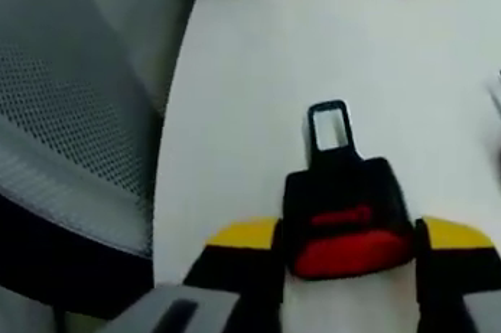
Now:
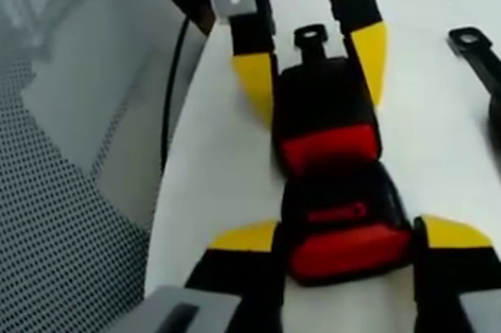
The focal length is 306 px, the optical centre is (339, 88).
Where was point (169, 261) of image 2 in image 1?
[203, 18]
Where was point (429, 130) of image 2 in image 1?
out of view
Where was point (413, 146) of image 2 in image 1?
out of view
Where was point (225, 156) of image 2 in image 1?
out of view
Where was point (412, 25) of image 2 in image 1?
out of view
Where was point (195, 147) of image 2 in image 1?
out of view
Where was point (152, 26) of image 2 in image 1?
out of view
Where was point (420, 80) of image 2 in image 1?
out of view
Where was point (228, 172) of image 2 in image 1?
out of view
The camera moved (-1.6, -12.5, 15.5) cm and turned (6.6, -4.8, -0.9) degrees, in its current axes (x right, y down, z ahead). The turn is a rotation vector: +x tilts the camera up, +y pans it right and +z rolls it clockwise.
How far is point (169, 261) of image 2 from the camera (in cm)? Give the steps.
Same point in image 1: (203, 18)
Lens distortion: too large to triangulate
Depth by eye ~ 12.0 cm
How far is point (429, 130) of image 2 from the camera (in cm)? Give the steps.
Same point in image 1: out of view, so can't triangulate
Depth by eye ~ 16.4 cm
